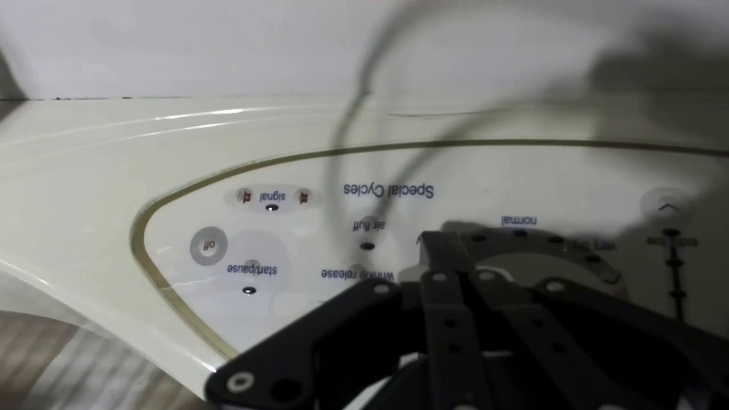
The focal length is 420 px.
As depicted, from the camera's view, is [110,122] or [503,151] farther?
[110,122]

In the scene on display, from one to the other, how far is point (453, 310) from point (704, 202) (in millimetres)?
143

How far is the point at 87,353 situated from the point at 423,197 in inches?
21.39

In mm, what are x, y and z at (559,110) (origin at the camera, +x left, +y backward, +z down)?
(-90, -196, -45)

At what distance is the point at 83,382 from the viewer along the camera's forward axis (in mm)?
509

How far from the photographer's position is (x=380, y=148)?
0.201 m

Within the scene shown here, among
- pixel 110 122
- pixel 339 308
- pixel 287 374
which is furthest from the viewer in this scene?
pixel 110 122

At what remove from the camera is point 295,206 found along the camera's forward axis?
198 mm

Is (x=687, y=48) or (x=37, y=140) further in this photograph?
(x=37, y=140)

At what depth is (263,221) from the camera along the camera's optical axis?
198 mm

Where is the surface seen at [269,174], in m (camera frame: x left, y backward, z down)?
(0.048, -0.205, -0.016)

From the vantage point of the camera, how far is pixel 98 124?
22.7 cm

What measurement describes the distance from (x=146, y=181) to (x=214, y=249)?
5.4 cm

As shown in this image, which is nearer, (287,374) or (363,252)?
(287,374)

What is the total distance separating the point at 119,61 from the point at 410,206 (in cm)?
16.5

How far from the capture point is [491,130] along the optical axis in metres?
0.197

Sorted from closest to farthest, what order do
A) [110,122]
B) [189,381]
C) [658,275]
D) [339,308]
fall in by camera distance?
[339,308] < [658,275] < [189,381] < [110,122]

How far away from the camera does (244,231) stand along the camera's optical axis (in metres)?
0.198

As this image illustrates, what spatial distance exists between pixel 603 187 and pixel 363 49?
12.3 cm

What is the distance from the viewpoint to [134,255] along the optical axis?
0.666 ft

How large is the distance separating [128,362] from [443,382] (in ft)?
1.841

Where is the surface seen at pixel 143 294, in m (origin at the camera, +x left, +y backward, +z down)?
(0.105, -0.197, 0.041)

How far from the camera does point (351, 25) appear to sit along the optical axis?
18.3cm
